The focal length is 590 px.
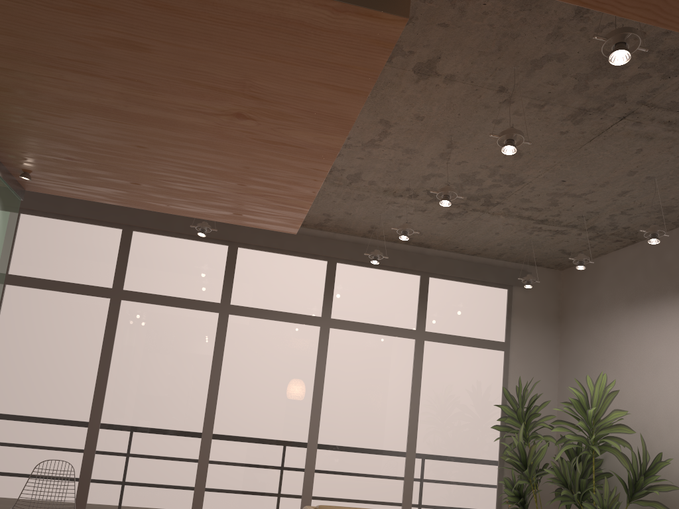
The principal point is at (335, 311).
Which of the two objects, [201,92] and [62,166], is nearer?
[201,92]

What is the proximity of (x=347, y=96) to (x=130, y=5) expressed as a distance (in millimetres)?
731

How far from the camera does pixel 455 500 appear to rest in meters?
5.97

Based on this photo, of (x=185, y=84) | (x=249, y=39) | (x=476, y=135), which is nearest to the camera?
(x=249, y=39)

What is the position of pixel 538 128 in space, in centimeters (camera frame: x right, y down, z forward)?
(126, -113, 362)

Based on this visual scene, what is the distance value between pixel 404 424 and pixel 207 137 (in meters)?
4.18

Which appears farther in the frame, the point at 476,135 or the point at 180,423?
the point at 180,423

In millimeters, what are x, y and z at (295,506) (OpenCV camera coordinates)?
(-385, 1873, 5629)

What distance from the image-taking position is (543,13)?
2632mm

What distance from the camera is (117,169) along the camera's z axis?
2.92 metres

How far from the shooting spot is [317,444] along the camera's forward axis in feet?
18.9

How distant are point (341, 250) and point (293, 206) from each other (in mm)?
2900

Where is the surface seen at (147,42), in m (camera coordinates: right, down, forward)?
(-0.59, -0.85, 1.84)

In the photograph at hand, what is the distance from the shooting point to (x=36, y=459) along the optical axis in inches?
206

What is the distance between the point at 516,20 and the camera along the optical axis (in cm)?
269

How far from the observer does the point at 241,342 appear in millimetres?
5755

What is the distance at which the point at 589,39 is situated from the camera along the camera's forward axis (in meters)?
2.77

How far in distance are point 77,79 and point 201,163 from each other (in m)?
0.71

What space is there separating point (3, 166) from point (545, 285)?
541 centimetres

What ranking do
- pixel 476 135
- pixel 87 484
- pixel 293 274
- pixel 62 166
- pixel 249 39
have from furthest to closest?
pixel 293 274
pixel 87 484
pixel 476 135
pixel 62 166
pixel 249 39

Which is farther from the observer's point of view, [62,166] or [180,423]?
[180,423]

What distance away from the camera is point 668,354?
4.90m

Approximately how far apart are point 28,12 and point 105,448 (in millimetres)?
4356
